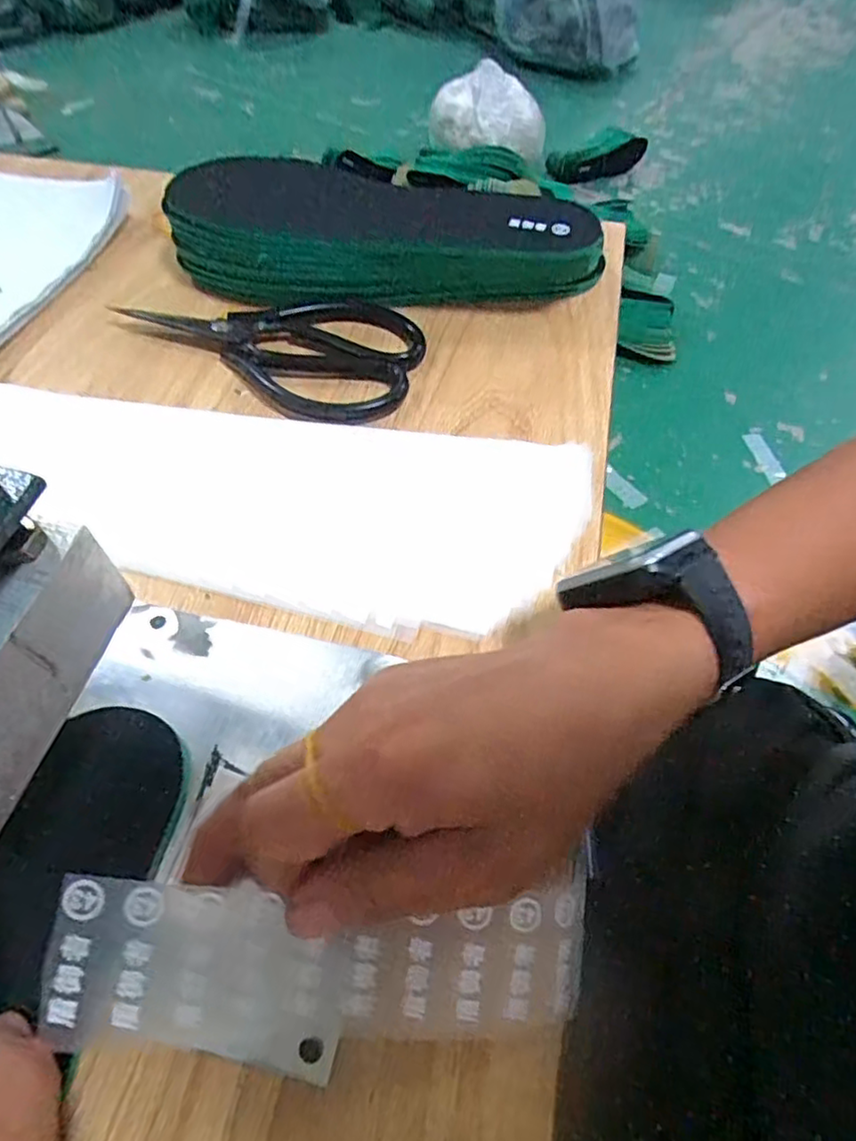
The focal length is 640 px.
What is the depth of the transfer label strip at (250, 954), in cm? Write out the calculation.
Endpoints: (44, 968), (582, 944)
Physical size ≈ 15.8 cm
Apparent size = √((582 − 44)² + (968 − 944)²) = 539 px
Distance from the camera = focal length × physical size / apparent size = 640 × 15.8 / 539 = 18.8 cm
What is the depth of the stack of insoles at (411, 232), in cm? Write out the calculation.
Endpoints: (169, 232), (602, 232)
Physical size ≈ 26.9 cm
Apparent size = 602 − 169 = 433 px
Distance from the camera = focal length × physical size / apparent size = 640 × 26.9 / 433 = 39.8 cm
